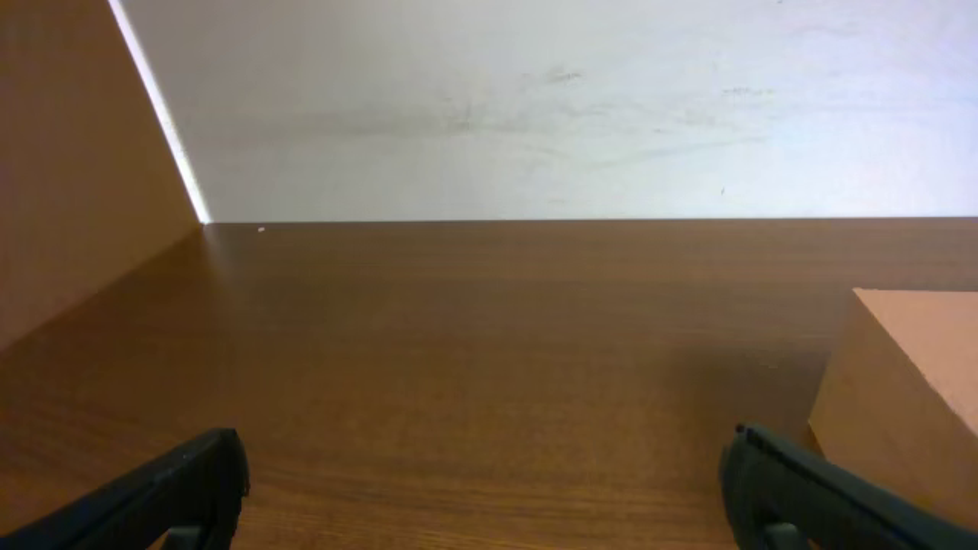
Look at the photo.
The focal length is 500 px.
(1) Operator check: the box at (894, 413) left or right of TCP? Reply in plain English.
Solution: Right, as far as I can tell.
(2) What's the approach-axis offset to the box at (894, 413) from the fingertips? Reply in plain English.
Solution: About 10.1cm along the axis.
